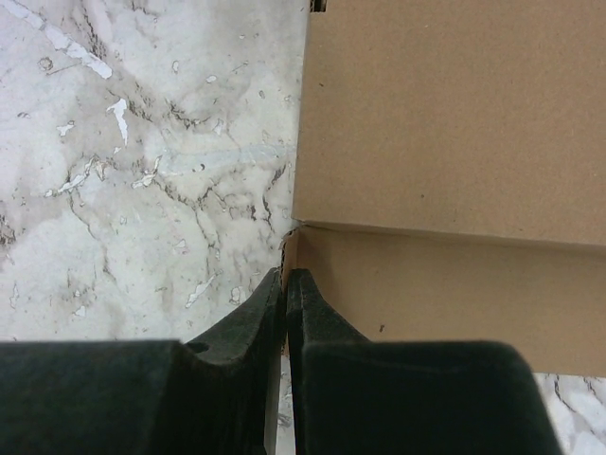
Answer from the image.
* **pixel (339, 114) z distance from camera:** 11cm
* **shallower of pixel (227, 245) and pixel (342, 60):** pixel (342, 60)
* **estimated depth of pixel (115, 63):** 17cm
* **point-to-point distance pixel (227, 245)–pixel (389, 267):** 7cm
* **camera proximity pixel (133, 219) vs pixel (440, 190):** pixel (440, 190)
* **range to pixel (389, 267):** 16cm
